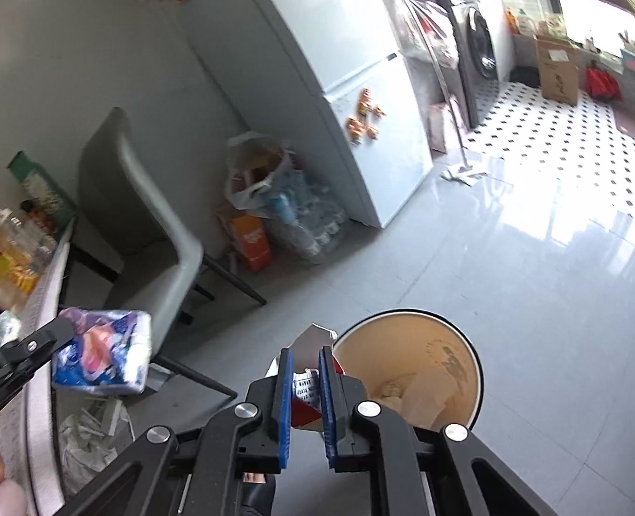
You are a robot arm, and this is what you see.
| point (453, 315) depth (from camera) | 78.4 cm. |
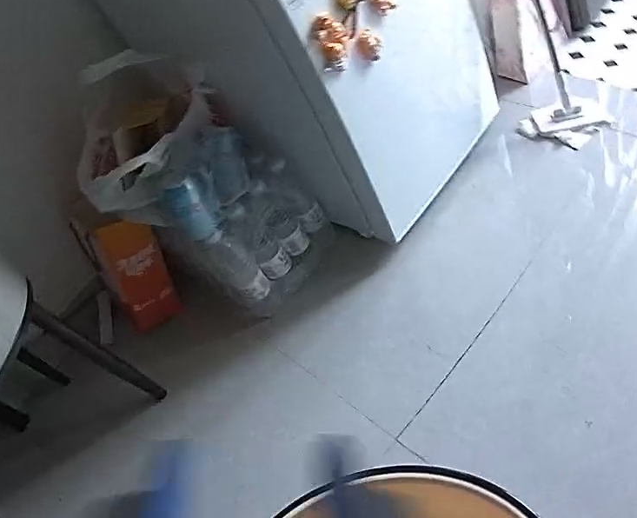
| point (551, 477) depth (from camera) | 64.6 cm. |
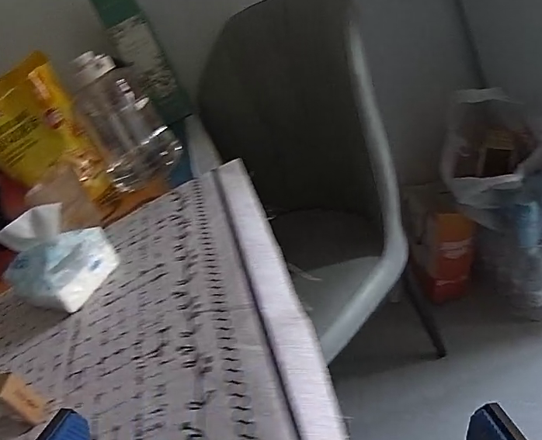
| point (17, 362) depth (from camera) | 45.5 cm. |
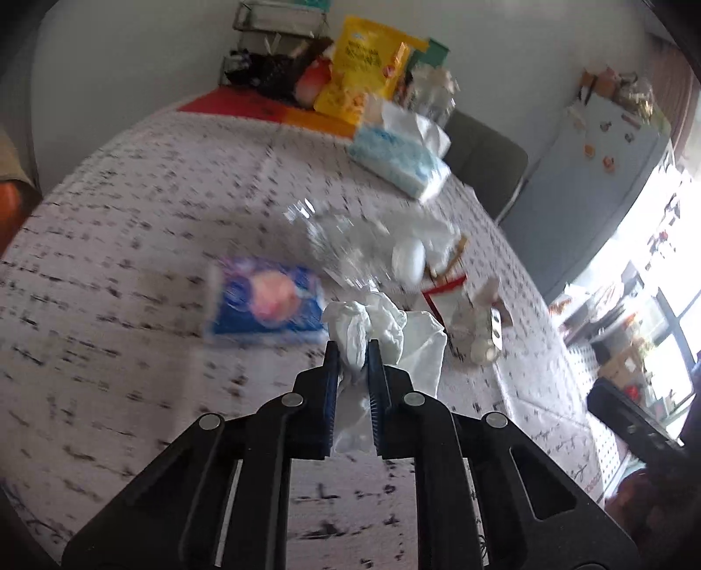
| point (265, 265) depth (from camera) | 17.0 cm. |
